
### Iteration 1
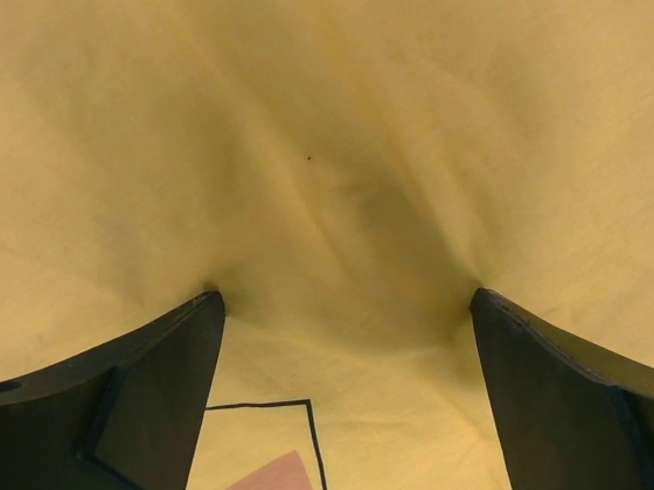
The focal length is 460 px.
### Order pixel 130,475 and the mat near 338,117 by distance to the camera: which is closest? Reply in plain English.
Pixel 130,475, I think.


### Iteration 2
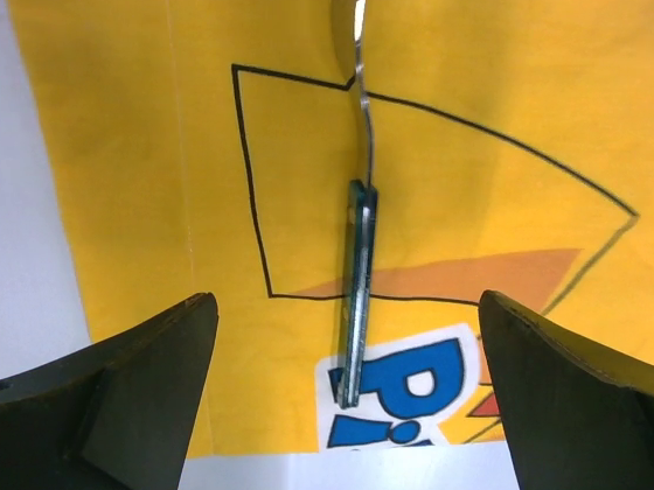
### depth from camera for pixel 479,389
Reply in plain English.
Pixel 479,389 sits about 23.4 centimetres away.


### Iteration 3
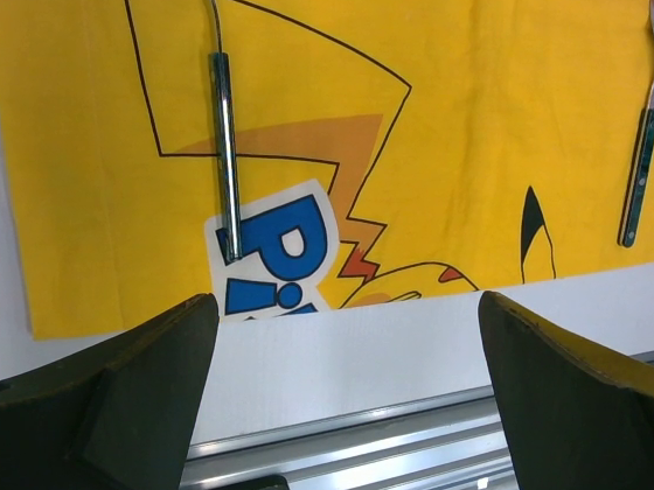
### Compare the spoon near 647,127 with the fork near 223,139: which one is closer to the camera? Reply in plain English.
The fork is closer.

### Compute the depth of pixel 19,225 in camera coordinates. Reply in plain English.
23.9 centimetres.

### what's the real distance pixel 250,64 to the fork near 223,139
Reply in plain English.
I get 4.4 centimetres.

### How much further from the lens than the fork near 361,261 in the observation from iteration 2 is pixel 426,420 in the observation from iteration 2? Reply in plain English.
6.9 centimetres more distance.


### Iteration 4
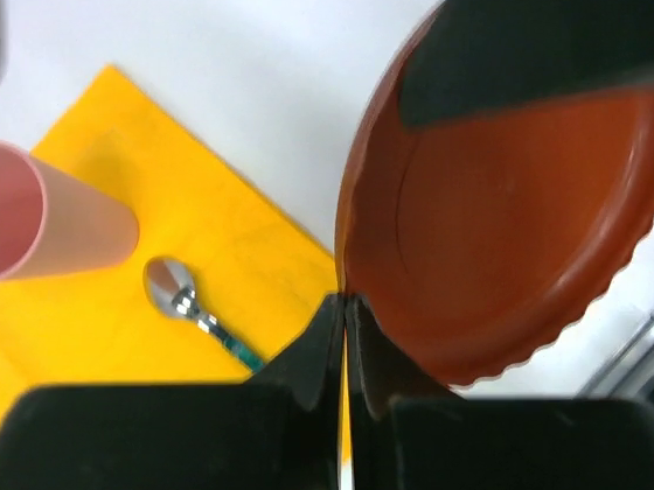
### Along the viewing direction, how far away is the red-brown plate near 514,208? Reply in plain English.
About 18.1 centimetres.


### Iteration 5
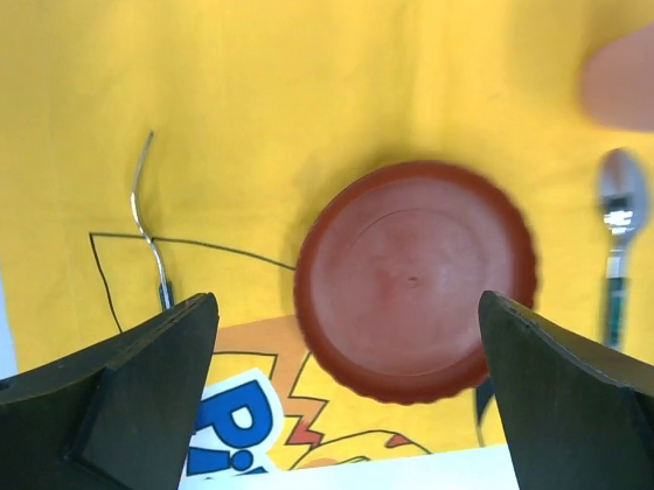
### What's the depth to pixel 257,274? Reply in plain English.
It's roughly 32.3 centimetres from the lens.

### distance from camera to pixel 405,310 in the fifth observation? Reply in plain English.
Somewhere near 33.5 centimetres.

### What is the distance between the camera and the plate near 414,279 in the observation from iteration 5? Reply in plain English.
Depth: 33.1 centimetres.

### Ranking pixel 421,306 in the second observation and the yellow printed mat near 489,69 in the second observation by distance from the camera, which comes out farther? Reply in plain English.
pixel 421,306 in the second observation

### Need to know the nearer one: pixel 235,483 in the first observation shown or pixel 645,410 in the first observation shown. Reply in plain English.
Pixel 645,410 in the first observation shown, it seems.

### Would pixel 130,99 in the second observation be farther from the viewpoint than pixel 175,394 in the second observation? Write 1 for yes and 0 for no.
1

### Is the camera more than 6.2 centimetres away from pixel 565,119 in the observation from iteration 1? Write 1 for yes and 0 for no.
1

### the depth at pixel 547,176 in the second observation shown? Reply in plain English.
The depth is 17.4 centimetres.

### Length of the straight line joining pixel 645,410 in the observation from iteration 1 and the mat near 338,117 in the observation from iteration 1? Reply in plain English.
Estimated: 9.5 centimetres.

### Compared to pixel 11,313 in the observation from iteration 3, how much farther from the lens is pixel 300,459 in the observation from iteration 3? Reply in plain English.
8.7 centimetres.

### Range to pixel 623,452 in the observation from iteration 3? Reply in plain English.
Around 6.9 centimetres.

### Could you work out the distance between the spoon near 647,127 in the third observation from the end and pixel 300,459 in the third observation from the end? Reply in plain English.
That's roughly 38.0 centimetres.

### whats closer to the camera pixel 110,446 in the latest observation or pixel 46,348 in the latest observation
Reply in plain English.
It's pixel 110,446 in the latest observation.

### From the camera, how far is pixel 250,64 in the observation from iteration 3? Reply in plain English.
That's 25.4 centimetres.

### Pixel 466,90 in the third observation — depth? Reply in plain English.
Depth: 30.3 centimetres.

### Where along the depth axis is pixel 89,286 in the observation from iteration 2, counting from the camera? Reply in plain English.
That's 17.8 centimetres.

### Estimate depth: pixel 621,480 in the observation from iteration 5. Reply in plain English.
Roughly 7.0 centimetres from the viewpoint.

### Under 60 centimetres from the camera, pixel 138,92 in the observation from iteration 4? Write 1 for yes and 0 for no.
1

